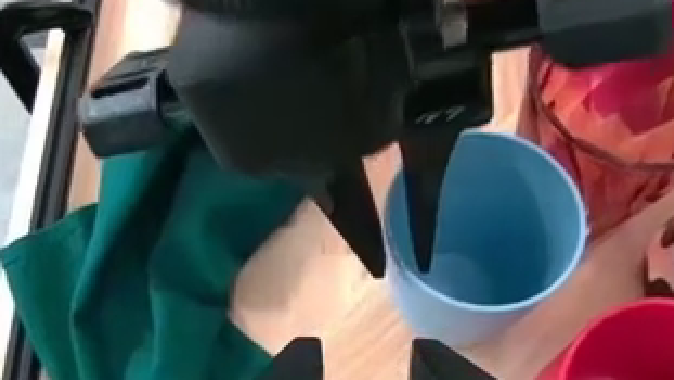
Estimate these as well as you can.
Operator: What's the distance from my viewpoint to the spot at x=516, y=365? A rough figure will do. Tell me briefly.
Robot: Roughly 0.35 m.
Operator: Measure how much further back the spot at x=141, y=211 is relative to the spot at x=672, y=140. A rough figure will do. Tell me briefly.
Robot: About 0.15 m further away.
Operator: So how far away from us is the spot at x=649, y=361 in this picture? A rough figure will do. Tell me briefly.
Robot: 0.30 m from the camera.
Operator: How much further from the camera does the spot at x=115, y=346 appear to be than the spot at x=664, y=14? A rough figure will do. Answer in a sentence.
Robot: The spot at x=115, y=346 sits 0.28 m further back.
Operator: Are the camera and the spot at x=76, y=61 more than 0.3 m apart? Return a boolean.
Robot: true
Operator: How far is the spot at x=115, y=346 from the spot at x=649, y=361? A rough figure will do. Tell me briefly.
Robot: Straight line: 0.35 m.
